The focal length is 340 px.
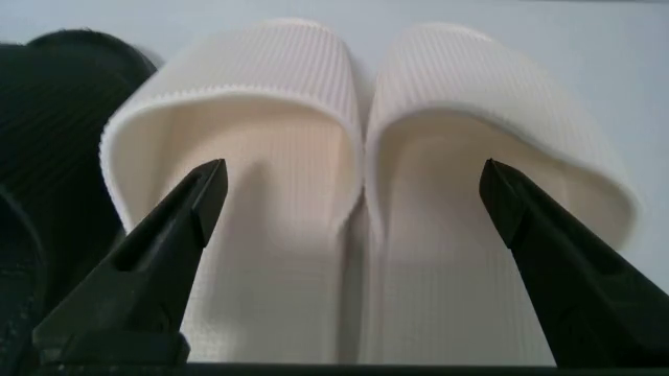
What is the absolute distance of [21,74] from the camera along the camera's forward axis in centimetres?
14.7

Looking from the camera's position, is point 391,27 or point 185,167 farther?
point 391,27

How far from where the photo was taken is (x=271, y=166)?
167 mm

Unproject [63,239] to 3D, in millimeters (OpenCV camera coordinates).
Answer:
(-108, 22, 136)

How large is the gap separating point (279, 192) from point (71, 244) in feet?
0.290

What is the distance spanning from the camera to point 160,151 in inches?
6.34

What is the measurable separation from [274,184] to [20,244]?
0.101 metres

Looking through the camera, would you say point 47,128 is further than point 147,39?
No

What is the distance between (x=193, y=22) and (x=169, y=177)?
0.135m

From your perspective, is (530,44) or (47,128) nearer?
(47,128)

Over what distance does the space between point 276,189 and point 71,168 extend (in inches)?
3.37

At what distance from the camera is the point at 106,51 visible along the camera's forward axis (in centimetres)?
19.9

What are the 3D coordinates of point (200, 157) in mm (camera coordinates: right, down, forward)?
(-64, -14, 167)

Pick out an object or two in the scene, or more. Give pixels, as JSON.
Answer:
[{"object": "white slippers", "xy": [261, 104]}]

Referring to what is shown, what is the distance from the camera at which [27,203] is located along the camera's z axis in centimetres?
12.2

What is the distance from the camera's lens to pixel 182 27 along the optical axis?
0.237m

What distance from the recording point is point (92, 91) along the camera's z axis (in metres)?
0.169

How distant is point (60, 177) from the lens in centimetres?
13.6
